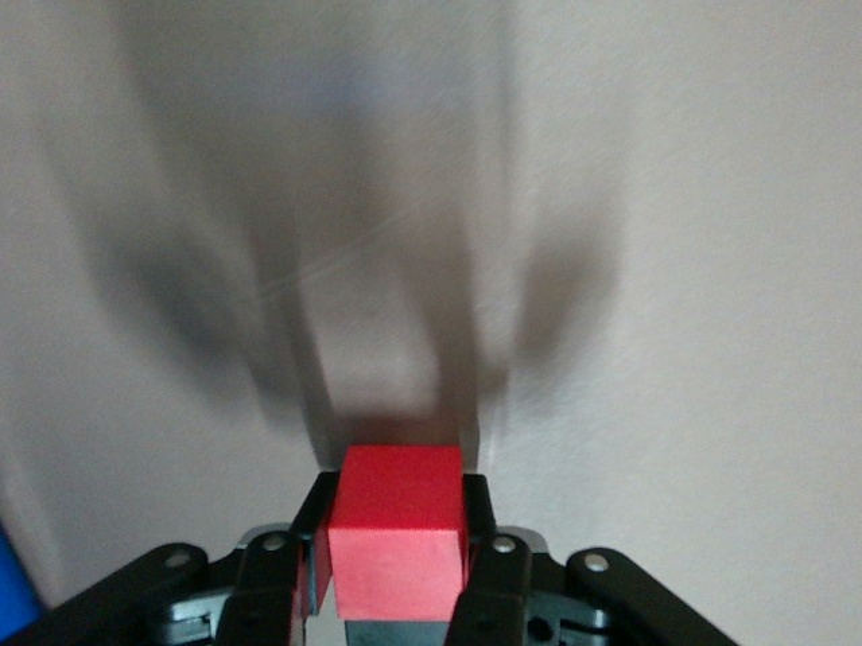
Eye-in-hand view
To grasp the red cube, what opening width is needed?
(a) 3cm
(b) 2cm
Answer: a
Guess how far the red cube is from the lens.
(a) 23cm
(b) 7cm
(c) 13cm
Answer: c
